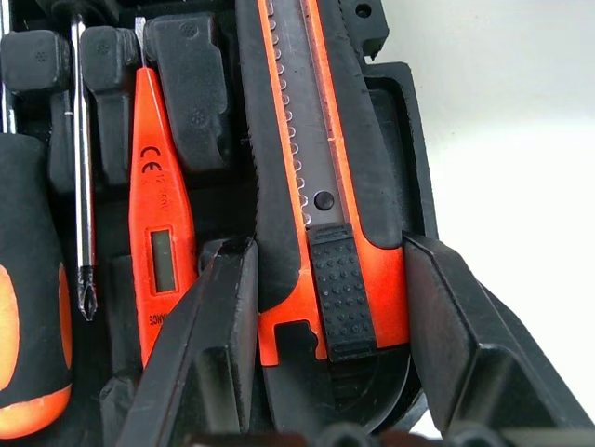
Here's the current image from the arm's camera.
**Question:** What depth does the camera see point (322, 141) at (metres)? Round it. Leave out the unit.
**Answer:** 0.10

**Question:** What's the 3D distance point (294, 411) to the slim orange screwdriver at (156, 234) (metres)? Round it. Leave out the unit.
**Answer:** 0.06

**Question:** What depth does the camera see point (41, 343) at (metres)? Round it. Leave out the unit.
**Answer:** 0.09

